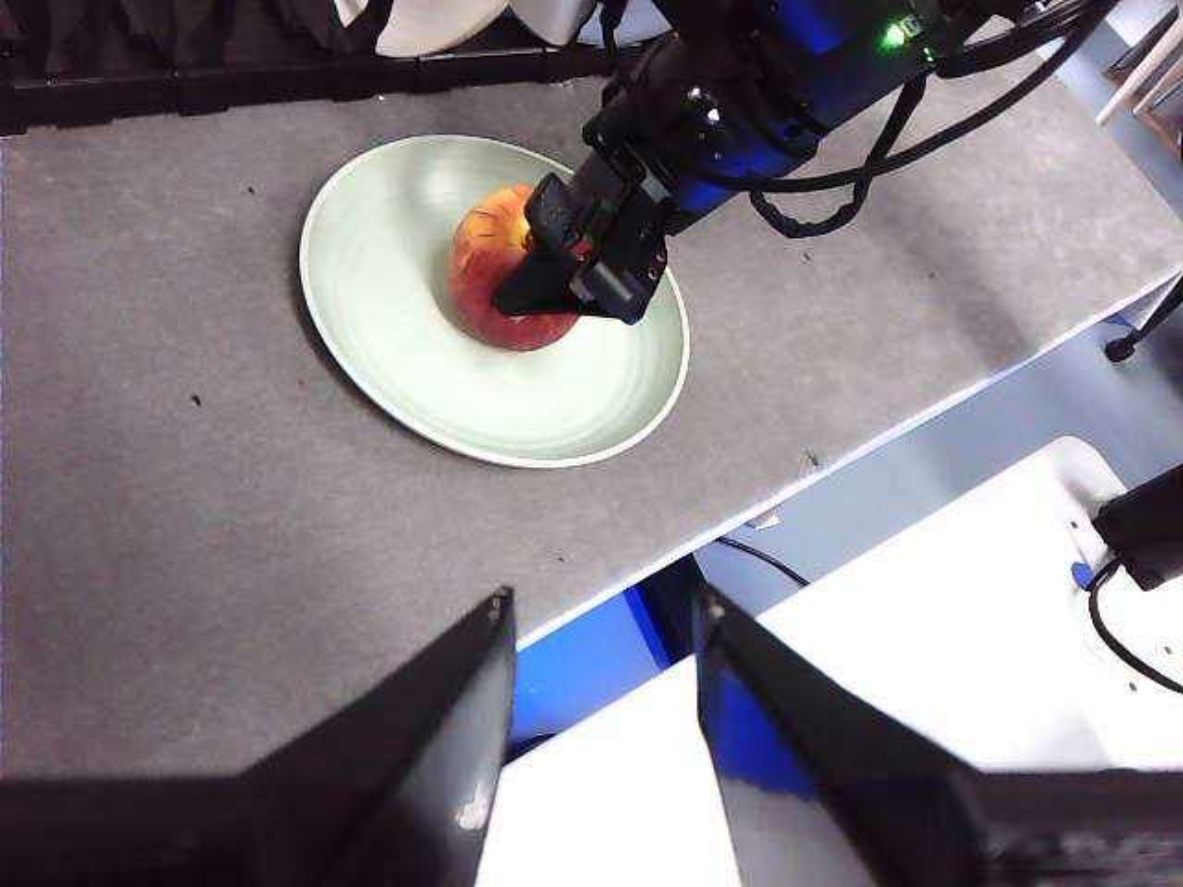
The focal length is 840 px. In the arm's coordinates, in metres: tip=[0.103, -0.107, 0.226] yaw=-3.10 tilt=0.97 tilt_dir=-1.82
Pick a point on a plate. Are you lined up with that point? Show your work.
Plate: at (573, 401)
Where the gripper would land if it went straight down: (366, 818)
Error right in the picture ≈ 0.073 m
Error up in the picture ≈ 0.198 m
Picture right, in the arm's axes = (cos(yaw), sin(yaw)) = (cos(-3.10), sin(-3.10)) = (-0.999, -0.042)
Picture up, in the arm's axes = (-sin(yaw), cos(yaw)) = (0.042, -0.999)
Move = error right × picture right + error up × picture up = 0.073 × (-0.999, -0.042) + 0.198 × (0.042, -0.999) = (-0.065, -0.201) m
Target = tip + move = (0.103, -0.107) + (-0.065, -0.201) = (0.038, -0.308) m
Length of the move = √((-0.065)² + (-0.201)²) = 0.211 m
Lined up (within 0.02 m)? 0.211 ≥ 0.02, so no
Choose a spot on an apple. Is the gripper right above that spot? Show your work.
Apple: at (490, 241)
Where the gripper would land if it went straight down: (366, 818)
Error right in the picture ≈ 0.010 m
Error up in the picture ≈ 0.231 m
Picture right, in the arm's axes = (cos(yaw), sin(yaw)) = (cos(-3.10), sin(-3.10)) = (-0.999, -0.042)
Picture up, in the arm's axes = (-sin(yaw), cos(yaw)) = (0.042, -0.999)
Move = error right × picture right + error up × picture up = 0.010 × (-0.999, -0.042) + 0.231 × (0.042, -0.999) = (0.000, -0.231) m
Target = tip + move = (0.103, -0.107) + (0.000, -0.231) = (0.103, -0.338) m
Length of the move = √(0.000² + (-0.231)²) = 0.231 m
Lined up (within 0.02 m)? 0.231 ≥ 0.02, so no
